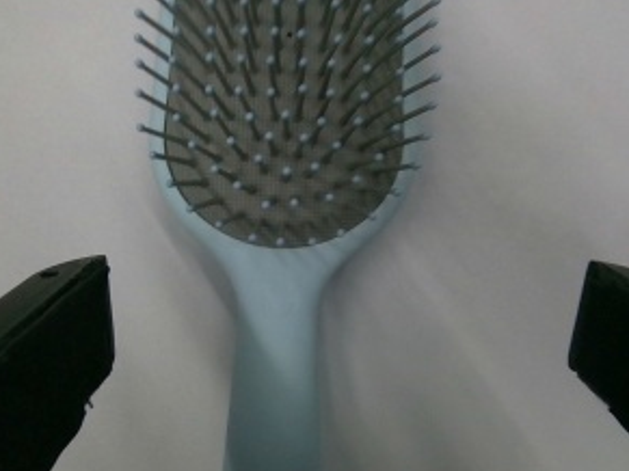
I'm trying to figure out how much farther back the surface at column 124, row 273 is than the surface at column 273, row 182. Any idea? No need to be exact.

3 cm

what depth is the surface at column 452, row 202 at
No need to be exact.

14 cm

How far off is the surface at column 487, row 359 from whoever took this picture? No need to be exact.

13 cm

